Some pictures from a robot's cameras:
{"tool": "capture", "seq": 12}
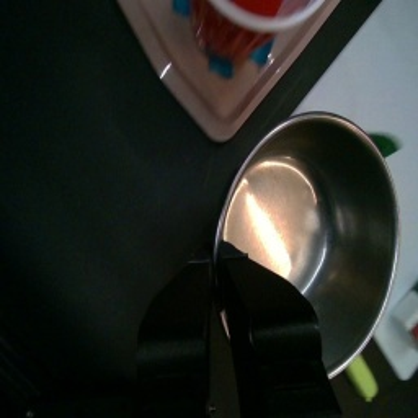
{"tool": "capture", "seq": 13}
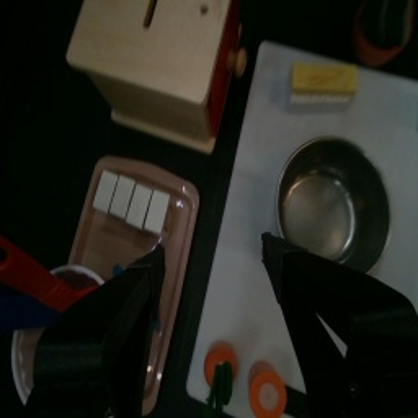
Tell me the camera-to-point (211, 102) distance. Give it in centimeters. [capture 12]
22.0 cm
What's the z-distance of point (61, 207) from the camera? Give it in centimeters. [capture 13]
35.7 cm
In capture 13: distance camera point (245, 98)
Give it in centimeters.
34.2 cm
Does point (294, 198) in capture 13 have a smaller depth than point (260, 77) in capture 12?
no
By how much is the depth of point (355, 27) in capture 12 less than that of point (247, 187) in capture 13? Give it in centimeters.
9.3 cm
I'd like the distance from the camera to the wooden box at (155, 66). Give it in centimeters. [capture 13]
25.7 cm
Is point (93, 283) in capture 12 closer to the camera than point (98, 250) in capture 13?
yes
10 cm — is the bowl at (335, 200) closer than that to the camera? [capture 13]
no
